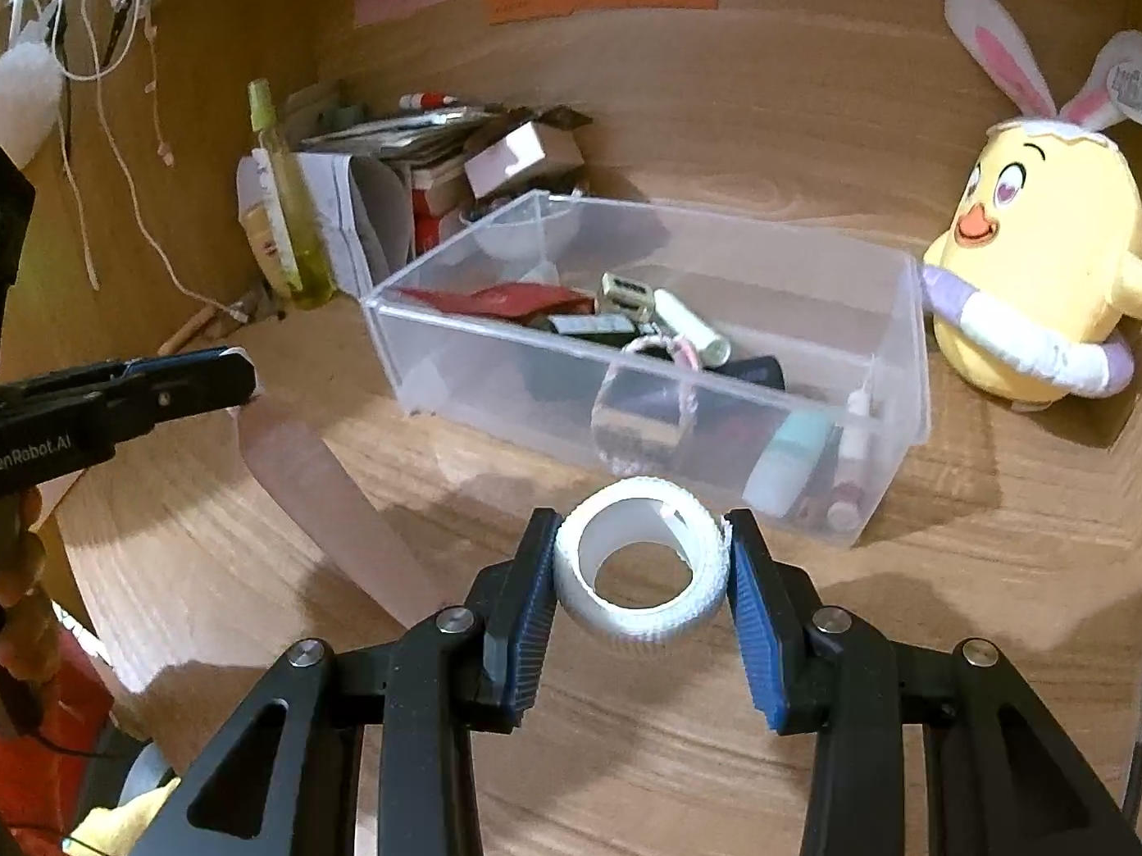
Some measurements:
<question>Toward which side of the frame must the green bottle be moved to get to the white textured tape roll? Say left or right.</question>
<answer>Right.</answer>
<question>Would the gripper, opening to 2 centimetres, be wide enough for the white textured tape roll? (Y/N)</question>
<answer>N.</answer>
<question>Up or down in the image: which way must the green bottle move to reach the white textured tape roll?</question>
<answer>Down.</answer>
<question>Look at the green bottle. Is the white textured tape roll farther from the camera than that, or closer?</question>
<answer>Closer.</answer>
